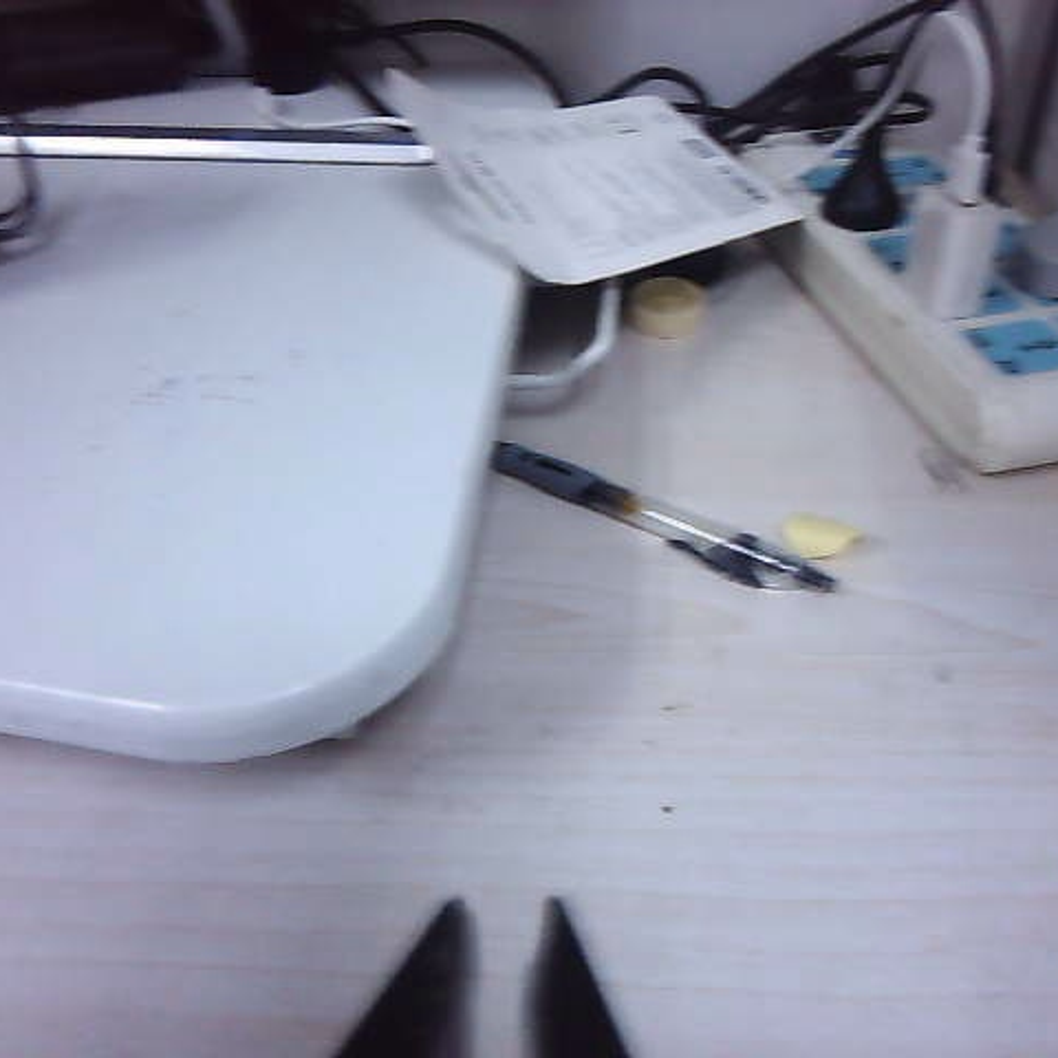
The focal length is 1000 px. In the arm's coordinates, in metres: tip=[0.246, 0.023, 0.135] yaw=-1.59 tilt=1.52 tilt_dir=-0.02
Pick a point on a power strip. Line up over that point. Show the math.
Power strip: at (1008, 351)
Spot straight below the gripper: below the image
Gap right in the image: about 0.146 m
Gap up in the image: about 0.275 m
Image right, in the arm's axes = (cos(yaw), sin(yaw)) = (cos(-1.59), sin(-1.59)) = (-0.019, -1.000)
Image up, in the arm's axes = (-sin(yaw), cos(yaw)) = (1.000, -0.019)
Move = gap right * image right + gap up * image up = 0.146 * (-0.019, -1.000) + 0.275 * (1.000, -0.019) = (0.272, -0.151) m
New position = tip + move = (0.246, 0.023) + (0.272, -0.151) = (0.518, -0.128) m
Distance to move = sqrt(0.272^2 + (-0.151)^2) = 0.311 m
Lined up before moving (within 0.02 m)? 0.311 >= 0.02, so no
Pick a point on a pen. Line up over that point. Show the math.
Pen: at (657, 519)
Spot straight below the gripper: below the image
Gap right in the image: about 0.022 m
Gap up in the image: about 0.219 m
Image right, in the arm's axes = (cos(yaw), sin(yaw)) = (cos(-1.59), sin(-1.59)) = (-0.019, -1.000)
Image up, in the arm's axes = (-sin(yaw), cos(yaw)) = (1.000, -0.019)
Move = gap right * image right + gap up * image up = 0.022 * (-0.019, -1.000) + 0.219 * (1.000, -0.019) = (0.219, -0.026) m
New position = tip + move = (0.246, 0.023) + (0.219, -0.026) = (0.465, -0.003) m
Distance to move = sqrt(0.219^2 + (-0.026)^2) = 0.221 m
Lined up before moving (within 0.02 m)? 0.221 >= 0.02, so no
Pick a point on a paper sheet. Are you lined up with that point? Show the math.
Paper sheet: at (589, 188)
Spot straight below the gripper: below the image
Gap right in the image: about -0.005 m
Gap up in the image: about 0.355 m
Image right, in the arm's axes = (cos(yaw), sin(yaw)) = (cos(-1.59), sin(-1.59)) = (-0.019, -1.000)
Image up, in the arm's axes = (-sin(yaw), cos(yaw)) = (1.000, -0.019)
Move = gap right * image right + gap up * image up = -0.005 * (-0.019, -1.000) + 0.355 * (1.000, -0.019) = (0.355, -0.002) m
New position = tip + move = (0.246, 0.023) + (0.355, -0.002) = (0.601, 0.021) m
Distance to move = sqrt(0.355^2 + (-0.002)^2) = 0.355 m
Lined up (within 0.02 m)? 0.355 >= 0.02, so no
